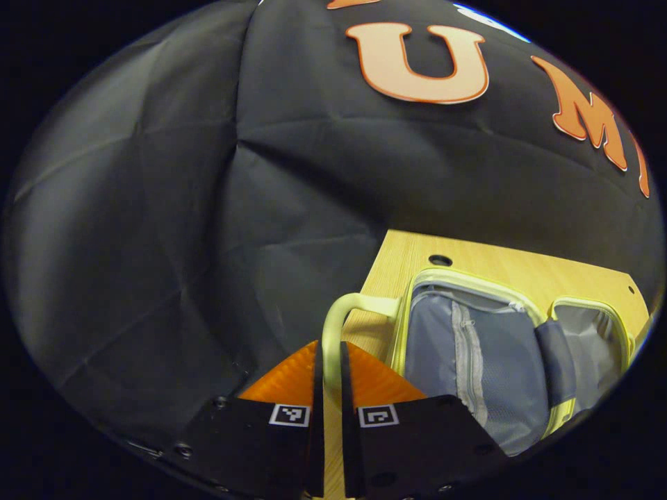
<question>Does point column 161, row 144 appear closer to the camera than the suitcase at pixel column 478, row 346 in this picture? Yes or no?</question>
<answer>no</answer>
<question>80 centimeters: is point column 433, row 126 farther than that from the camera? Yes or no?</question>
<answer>no</answer>
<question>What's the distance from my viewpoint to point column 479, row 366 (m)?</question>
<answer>0.18</answer>
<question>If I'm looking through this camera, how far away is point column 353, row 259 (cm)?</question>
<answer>62</answer>
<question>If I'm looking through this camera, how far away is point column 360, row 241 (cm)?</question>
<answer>62</answer>
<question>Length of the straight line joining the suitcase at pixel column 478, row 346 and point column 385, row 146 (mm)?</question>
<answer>506</answer>
